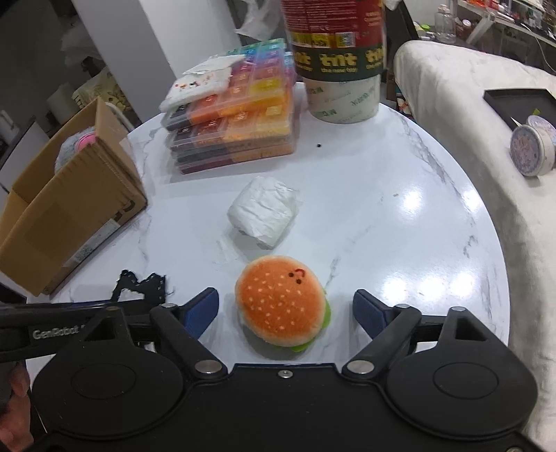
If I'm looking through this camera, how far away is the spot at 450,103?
Somewhere near 0.633 m.
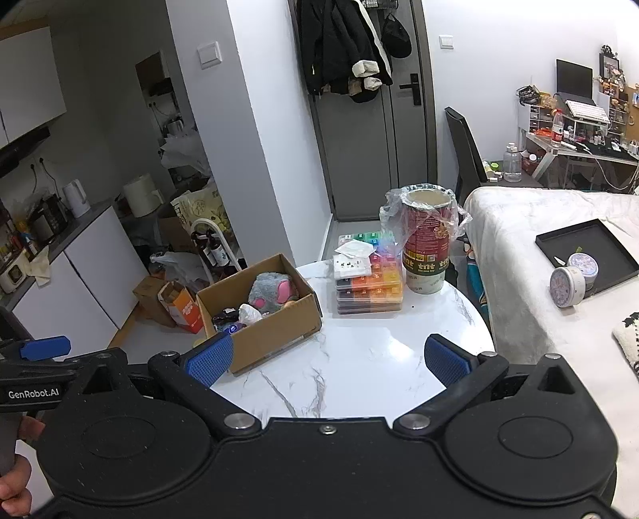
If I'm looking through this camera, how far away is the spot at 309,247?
Somewhere near 1.625 m.
